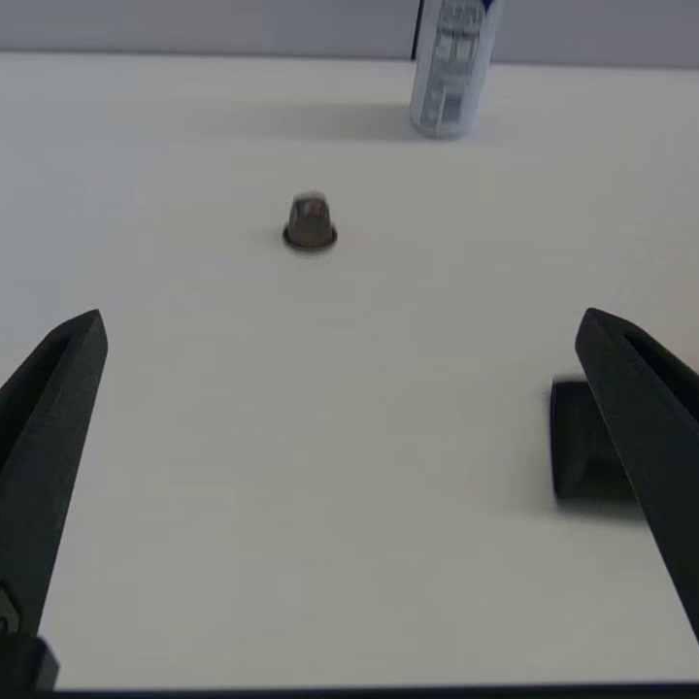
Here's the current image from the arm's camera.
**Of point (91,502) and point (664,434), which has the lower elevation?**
Point (91,502) is lower.

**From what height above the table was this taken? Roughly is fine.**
It's 28 cm up.

